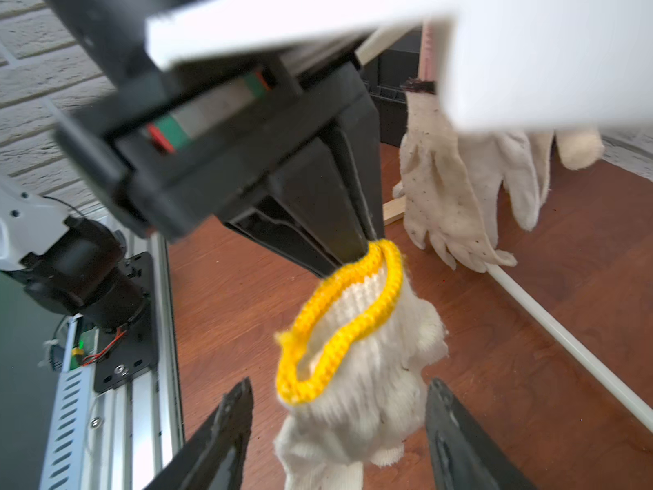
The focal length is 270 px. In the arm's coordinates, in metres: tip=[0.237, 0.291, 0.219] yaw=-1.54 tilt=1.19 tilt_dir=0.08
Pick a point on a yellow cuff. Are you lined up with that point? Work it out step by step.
Yellow cuff: pixel (344, 338)
Where the gripper would land if it went straight down: (341, 397)
Offset right in the picture: about 0.003 m
Offset up in the picture: about 0.011 m
Picture right, in the arm's axes = (cos(yaw), sin(yaw)) = (cos(-1.54), sin(-1.54)) = (0.031, -1.000)
Picture up, in the arm's axes = (-sin(yaw), cos(yaw)) = (1.000, 0.031)
Move = offset right * picture right + offset up * picture up = 0.003 * (0.031, -1.000) + 0.011 * (1.000, 0.031) = (0.011, -0.003) m
Target = tip + move = (0.237, 0.291) + (0.011, -0.003) = (0.248, 0.288) m
Distance to move = sqrt(0.011^2 + (-0.003)^2) = 0.011 m
Lined up (within 0.02 m)? 0.011 < 0.02, so yes
